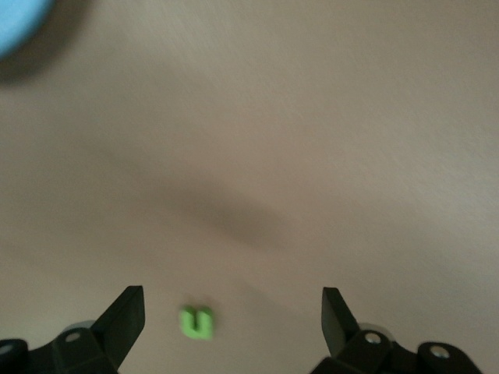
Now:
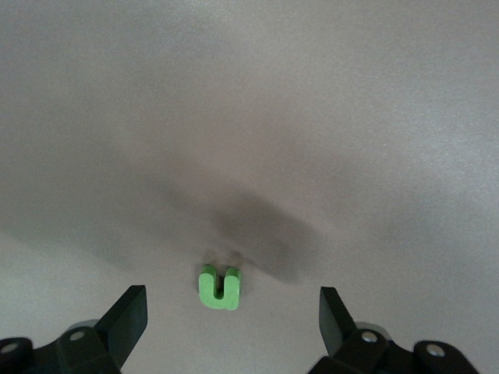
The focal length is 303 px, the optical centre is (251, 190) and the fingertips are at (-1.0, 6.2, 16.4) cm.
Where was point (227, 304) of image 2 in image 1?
[203, 335]
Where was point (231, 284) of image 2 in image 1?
[204, 319]
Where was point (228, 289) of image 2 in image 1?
[203, 323]
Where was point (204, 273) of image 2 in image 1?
[183, 310]
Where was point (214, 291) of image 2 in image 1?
[192, 325]
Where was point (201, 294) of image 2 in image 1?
[182, 326]
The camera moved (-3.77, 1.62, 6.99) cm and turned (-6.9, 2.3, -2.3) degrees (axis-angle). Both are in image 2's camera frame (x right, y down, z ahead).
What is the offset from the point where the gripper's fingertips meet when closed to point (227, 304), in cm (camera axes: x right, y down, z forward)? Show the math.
Same point in image 1: (203, 335)
Lens distortion: small
Without the rotation = (203, 335) rotated by (6.9, -2.3, 2.3) degrees = (188, 291)
Shift in x = 188 - 227 = -39 px
Pixels from centre = 188 - 251 = -63 px
Depth = (focal length * move right - pixels from centre * move ahead) / shift = (303 * (-3.77) - (-63) * 6.99) / (-39) = (-1142.31 - (-440.37)) / (-39) = -701.94 / (-39) = 18.0 cm
Right of the camera = (x - centre x) * depth / focal length = (227 - 251) * 18.0 / 303 = -1.4 cm
Down from the camera = (y - centre y) * depth / focal length = (304 - 190) * 18.0 / 303 = 6.8 cm
Offset = (right, down, depth) - fingertips = (-1.4, 6.8, 18.0) - (-1.0, 6.2, 16.4) = (-0.4, 0.6, 1.6) cm
Between the fingers? maybe
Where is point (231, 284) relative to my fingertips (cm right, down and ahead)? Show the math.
Same point in image 1: (204, 319)
Lens distortion: small
Without the rotation = (204, 319) rotated by (6.9, -2.3, 2.3) degrees = (189, 276)
Shift in x = 189 - 231 = -42 px
Pixels from centre = 189 - 251 = -62 px
Depth = (focal length * move right - pixels from centre * move ahead) / shift = (303 * (-3.77) - (-62) * 6.99) / (-42) = (-1142.31 - (-433.38)) / (-42) = -708.93 / (-42) = 16.9 cm
Right of the camera = (x - centre x) * depth / focal length = (231 - 251) * 16.9 / 303 = -1.1 cm
Down from the camera = (y - centre y) * depth / focal length = (284 - 190) * 16.9 / 303 = 5.2 cm
Offset = (right, down, depth) - fingertips = (-1.1, 5.2, 16.9) - (-1.0, 6.2, 16.4) = (-0.1, -1.0, 0.5) cm
Between the fingers? yes
